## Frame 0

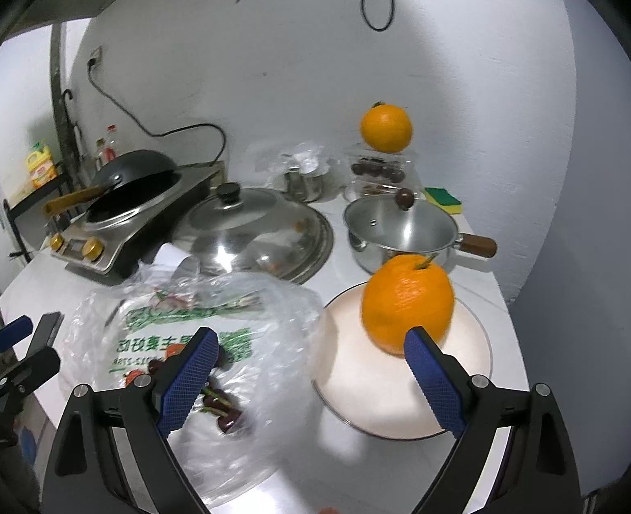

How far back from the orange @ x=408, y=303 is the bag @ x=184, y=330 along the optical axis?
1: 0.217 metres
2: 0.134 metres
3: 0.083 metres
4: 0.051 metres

3

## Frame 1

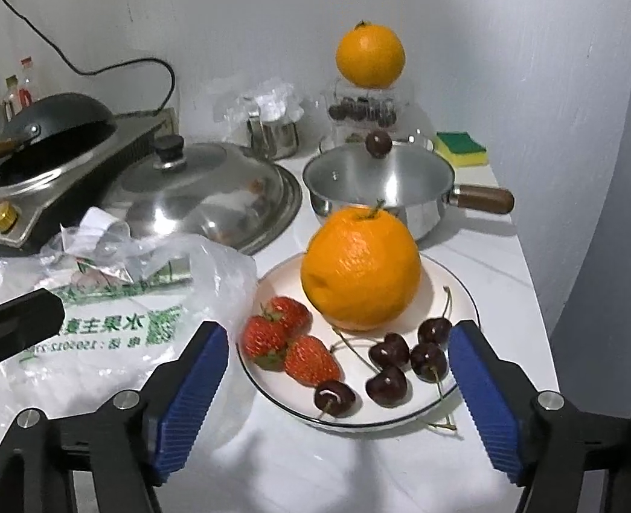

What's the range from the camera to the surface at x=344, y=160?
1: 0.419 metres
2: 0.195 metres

1

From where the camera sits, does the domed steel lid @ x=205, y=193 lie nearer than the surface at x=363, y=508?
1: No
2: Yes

1

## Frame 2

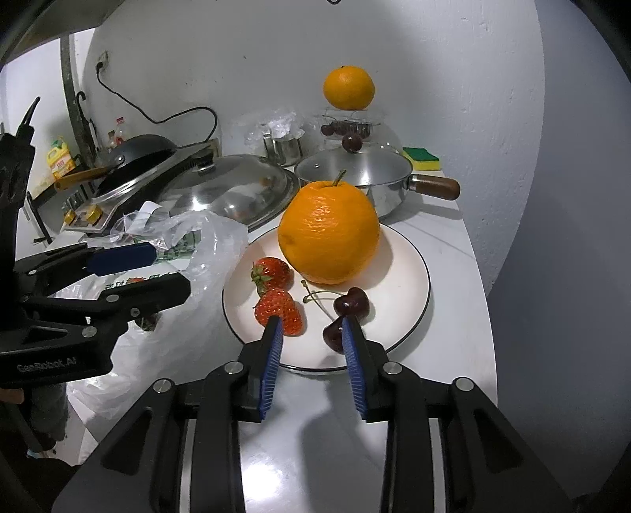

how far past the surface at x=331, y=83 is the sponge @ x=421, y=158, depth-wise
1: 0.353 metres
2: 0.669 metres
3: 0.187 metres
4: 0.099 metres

4

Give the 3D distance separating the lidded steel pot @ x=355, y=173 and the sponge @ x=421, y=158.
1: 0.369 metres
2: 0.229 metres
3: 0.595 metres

2

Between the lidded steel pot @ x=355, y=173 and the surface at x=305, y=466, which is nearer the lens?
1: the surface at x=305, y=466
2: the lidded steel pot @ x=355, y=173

1

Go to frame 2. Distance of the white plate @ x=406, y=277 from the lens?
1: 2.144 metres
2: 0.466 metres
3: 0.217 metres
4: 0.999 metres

3

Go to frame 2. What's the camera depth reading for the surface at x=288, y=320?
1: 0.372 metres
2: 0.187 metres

2

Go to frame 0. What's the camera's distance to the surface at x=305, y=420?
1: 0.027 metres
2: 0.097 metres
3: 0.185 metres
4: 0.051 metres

3

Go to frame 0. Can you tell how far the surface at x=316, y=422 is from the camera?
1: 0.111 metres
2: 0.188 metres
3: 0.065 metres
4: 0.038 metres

2

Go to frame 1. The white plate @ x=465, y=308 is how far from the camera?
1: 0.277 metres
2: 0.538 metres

1

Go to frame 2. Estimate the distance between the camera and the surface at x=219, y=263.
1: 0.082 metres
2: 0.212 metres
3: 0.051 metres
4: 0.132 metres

2

